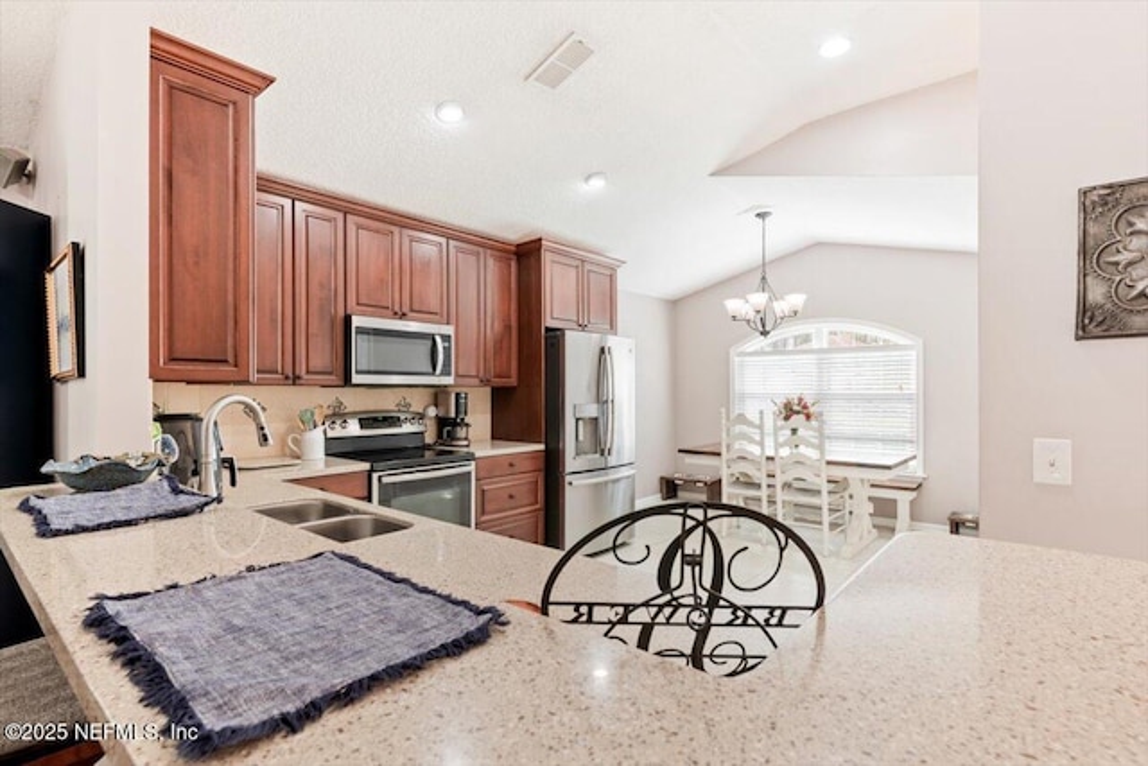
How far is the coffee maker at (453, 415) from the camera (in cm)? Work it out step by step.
Edge pixels: (453, 390), (453, 447)
True size ≈ 40.1 cm
Apparent size = 447 − 390 = 57 px
Focal length ≈ 560 px
Depth = focal length × true size ÷ apparent size = 560 × 40.1 ÷ 57 = 394.0 cm
